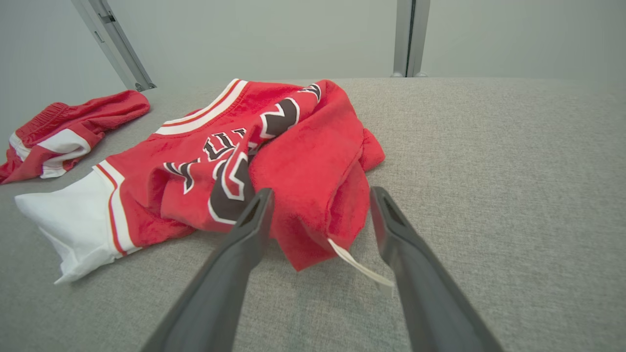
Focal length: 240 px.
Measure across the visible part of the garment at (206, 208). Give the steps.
Real size ≈ 26.5 cm
Edge pixels: (79, 277), (362, 125)
Apparent size = sqrt((362 - 79)^2 + (277 - 125)^2) = 321 px
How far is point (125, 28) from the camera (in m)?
0.841
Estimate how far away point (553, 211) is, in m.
0.164
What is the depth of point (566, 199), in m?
0.169
